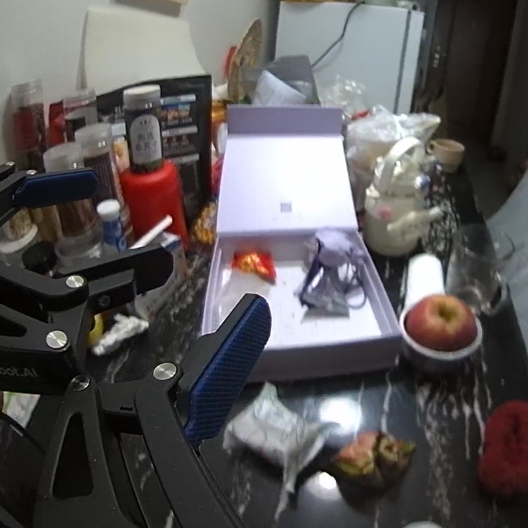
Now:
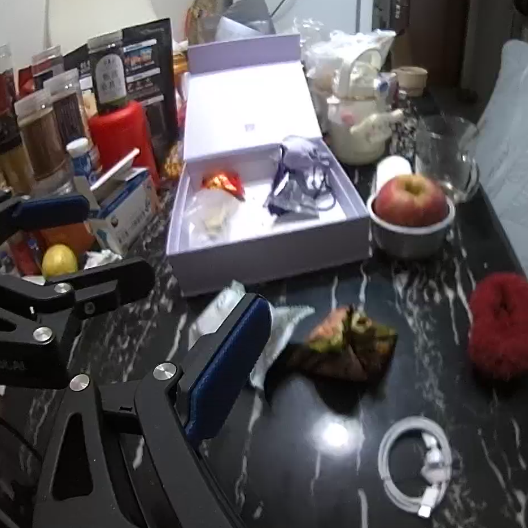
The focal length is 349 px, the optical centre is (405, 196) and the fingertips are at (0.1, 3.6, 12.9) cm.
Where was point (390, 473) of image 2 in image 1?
out of view
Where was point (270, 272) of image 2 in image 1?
[300, 371]
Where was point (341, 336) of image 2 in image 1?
[372, 462]
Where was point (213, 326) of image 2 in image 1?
[249, 433]
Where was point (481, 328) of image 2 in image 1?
[492, 456]
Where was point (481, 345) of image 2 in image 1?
[489, 470]
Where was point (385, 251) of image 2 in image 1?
[410, 361]
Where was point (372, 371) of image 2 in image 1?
[391, 482]
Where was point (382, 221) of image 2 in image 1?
[413, 341]
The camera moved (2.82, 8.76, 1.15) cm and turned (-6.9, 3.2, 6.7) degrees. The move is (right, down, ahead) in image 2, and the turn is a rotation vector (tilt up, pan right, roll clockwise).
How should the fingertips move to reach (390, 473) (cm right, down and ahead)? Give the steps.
In image 1: out of view, so can't triangulate
Depth ≈ 19.0 cm
Right of the camera ≈ -1.1 cm
Down from the camera ≈ 19.8 cm
From the fingertips = (right, down, depth) − fingertips = (-1.1, 19.8, 19.0) − (0.1, 3.6, 12.9) = (-1.2, 16.2, 6.1) cm
Is that point where the fingertips would close? no
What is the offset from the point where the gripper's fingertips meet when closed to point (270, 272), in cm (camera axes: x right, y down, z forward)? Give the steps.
In image 1: (300, 371)
Lens distortion: too large to triangulate
Depth ≈ 34.3 cm
Right of the camera ≈ -14.3 cm
Down from the camera ≈ 8.1 cm
From the fingertips = (right, down, depth) − fingertips = (-14.3, 8.1, 34.3) − (0.1, 3.6, 12.9) = (-14.4, 4.5, 21.4) cm
Is that point where the fingertips would close? no
